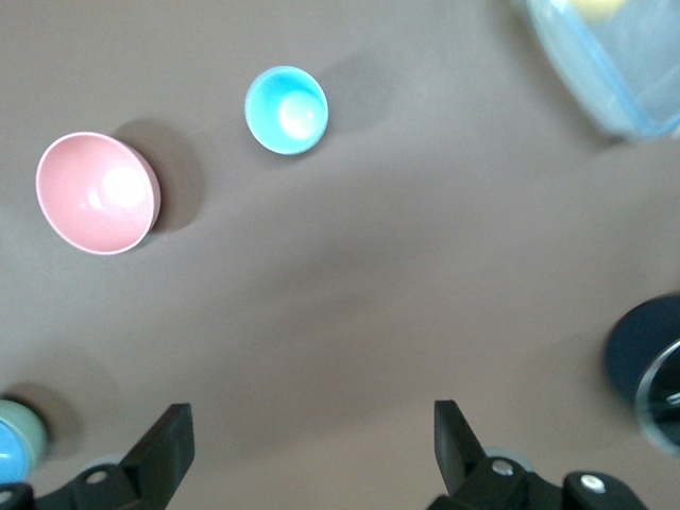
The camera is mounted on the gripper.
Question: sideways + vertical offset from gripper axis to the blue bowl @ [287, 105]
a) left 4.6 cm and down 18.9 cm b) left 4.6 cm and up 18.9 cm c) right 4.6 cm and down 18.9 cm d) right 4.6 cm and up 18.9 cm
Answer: b) left 4.6 cm and up 18.9 cm

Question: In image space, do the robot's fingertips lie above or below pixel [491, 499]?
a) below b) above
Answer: b) above

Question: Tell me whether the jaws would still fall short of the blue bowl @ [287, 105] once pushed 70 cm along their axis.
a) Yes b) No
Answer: b) No

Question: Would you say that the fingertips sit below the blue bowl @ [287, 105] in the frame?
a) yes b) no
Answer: a) yes

